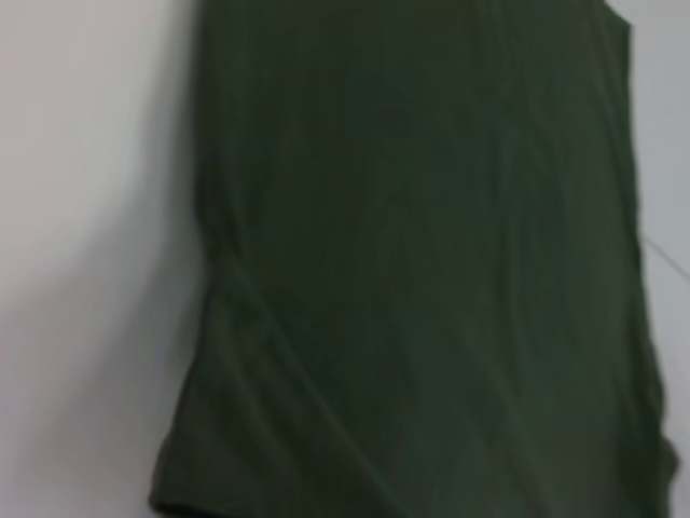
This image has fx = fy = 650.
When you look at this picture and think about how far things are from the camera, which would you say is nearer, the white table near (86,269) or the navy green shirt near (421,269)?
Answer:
The white table
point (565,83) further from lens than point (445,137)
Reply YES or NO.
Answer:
YES
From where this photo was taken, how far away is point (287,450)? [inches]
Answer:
10.8in
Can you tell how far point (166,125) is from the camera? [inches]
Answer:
10.6in
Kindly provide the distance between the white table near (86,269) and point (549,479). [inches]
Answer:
13.1in
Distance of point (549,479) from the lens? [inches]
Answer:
17.0in
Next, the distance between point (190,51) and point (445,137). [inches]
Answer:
7.4in
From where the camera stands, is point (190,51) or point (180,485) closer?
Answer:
Point (180,485)
